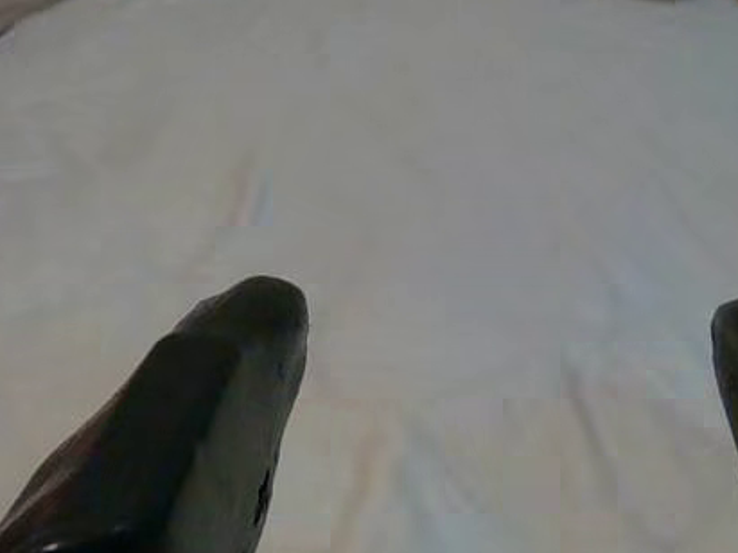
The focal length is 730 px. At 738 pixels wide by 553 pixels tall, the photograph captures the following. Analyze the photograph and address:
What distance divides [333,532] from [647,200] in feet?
1.129

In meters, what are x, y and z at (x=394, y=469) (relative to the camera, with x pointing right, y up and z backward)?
(0.010, -0.075, -0.287)

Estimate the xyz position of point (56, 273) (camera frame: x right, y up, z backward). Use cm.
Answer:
(-14.8, 0.1, -36.7)

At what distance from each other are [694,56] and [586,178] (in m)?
0.381

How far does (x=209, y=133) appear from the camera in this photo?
1.672 feet

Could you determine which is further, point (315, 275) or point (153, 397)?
point (315, 275)

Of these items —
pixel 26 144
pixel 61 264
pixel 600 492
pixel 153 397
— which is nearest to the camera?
pixel 153 397

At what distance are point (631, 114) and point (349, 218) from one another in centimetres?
32.1

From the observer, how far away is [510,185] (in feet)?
1.613

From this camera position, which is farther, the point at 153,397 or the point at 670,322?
the point at 670,322

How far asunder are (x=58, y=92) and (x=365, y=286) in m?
0.296

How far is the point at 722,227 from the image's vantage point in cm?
47.6

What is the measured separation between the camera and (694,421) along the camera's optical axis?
321 millimetres

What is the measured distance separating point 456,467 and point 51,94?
0.407m

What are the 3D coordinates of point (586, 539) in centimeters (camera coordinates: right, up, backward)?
(8.1, -9.8, -26.8)

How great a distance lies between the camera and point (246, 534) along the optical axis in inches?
3.20

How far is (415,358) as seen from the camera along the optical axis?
1.123ft

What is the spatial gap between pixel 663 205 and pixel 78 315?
1.219ft

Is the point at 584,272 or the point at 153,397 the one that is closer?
the point at 153,397

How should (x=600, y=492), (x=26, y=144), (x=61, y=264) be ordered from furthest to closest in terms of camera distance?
(x=26, y=144), (x=61, y=264), (x=600, y=492)

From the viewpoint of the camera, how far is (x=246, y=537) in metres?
0.082

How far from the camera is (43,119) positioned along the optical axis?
0.502 metres

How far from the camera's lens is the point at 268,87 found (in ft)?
1.903
